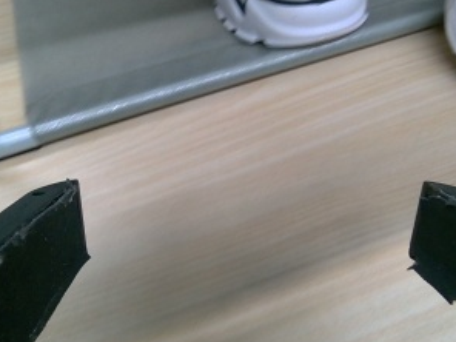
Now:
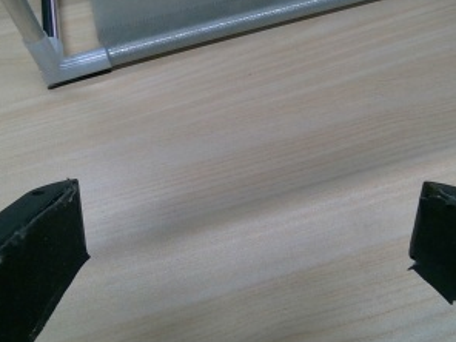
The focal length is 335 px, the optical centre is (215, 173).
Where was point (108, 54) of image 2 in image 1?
[34, 132]
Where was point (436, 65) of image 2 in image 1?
[382, 135]
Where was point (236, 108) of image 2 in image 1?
[174, 191]
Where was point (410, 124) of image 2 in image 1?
[355, 205]
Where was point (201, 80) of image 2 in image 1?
[137, 158]
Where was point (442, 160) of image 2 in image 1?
[387, 249]
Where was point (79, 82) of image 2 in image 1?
[4, 162]
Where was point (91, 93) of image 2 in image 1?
[17, 175]
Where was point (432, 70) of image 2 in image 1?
[377, 141]
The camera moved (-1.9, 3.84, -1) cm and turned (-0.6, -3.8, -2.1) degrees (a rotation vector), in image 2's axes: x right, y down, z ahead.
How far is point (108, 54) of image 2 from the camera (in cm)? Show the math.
In image 1: (34, 132)
Lens distortion: small
With the camera's turn undone = (34, 132) rotated by (0.6, 3.8, 2.1) degrees = (63, 124)
Shift in y = 124 − 54 = 70 px
Pixels from centre = 124 − 173 = -49 px
Depth = (focal length × move down − pixels from centre × move ahead) ÷ shift = (335 × 3.84 − (-49) × (-1)) ÷ 70 = (1286.4 − 49) ÷ 70 = 1237.4 ÷ 70 = 17.7 cm
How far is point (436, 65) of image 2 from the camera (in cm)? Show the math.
In image 1: (382, 135)
Lens distortion: small
With the camera's turn undone = (382, 135) rotated by (0.6, 3.8, 2.1) degrees = (412, 137)
Shift in y = 137 − 65 = 72 px
Pixels from centre = 137 − 173 = -36 px
Depth = (focal length × move down − pixels from centre × move ahead) ÷ shift = (335 × 3.84 − (-36) × (-1)) ÷ 72 = (1286.4 − 36) ÷ 72 = 1250.4 ÷ 72 = 17.4 cm
